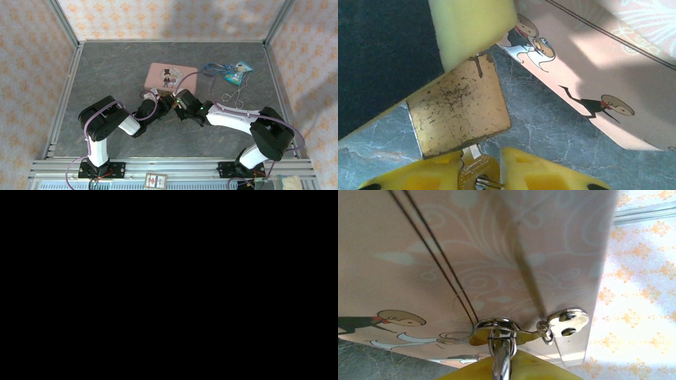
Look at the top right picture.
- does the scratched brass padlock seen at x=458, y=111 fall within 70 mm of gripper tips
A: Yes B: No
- A: Yes
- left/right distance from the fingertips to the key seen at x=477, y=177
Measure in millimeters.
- 2 mm left
